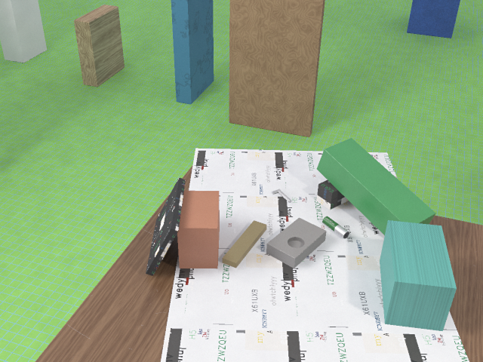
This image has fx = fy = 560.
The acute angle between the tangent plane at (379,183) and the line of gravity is 75°.
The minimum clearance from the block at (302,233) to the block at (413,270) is 92mm.
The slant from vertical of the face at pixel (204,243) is 0°.
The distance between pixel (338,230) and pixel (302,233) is 66mm.
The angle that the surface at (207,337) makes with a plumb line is 90°.
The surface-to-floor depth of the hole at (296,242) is 7mm.
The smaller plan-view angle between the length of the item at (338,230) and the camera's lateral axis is 54°.
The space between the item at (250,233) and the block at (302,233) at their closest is 26mm.
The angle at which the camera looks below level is 34°.
